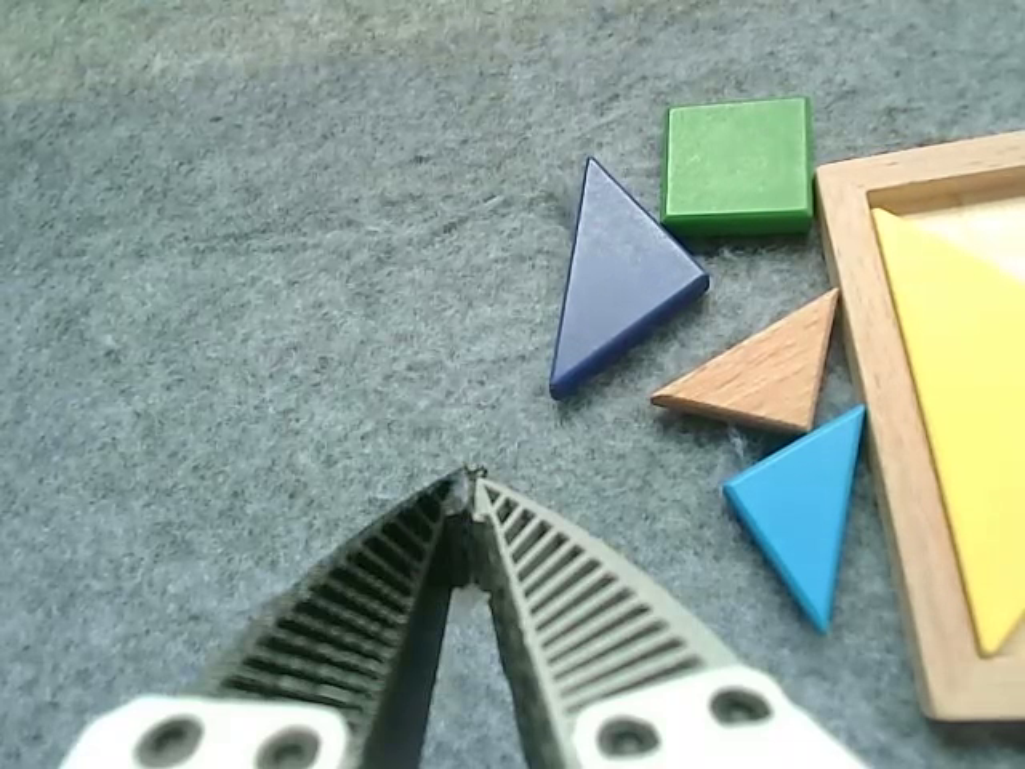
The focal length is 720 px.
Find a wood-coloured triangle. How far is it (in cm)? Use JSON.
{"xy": [761, 380], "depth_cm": 15.6}
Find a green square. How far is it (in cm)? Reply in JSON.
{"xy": [737, 161], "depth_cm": 17.5}
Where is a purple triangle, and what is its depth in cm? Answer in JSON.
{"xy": [617, 277], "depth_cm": 17.3}
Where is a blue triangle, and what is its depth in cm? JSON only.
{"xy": [804, 502], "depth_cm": 14.6}
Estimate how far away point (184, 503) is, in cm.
19.3
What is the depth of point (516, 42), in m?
0.217
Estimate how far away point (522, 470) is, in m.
0.172
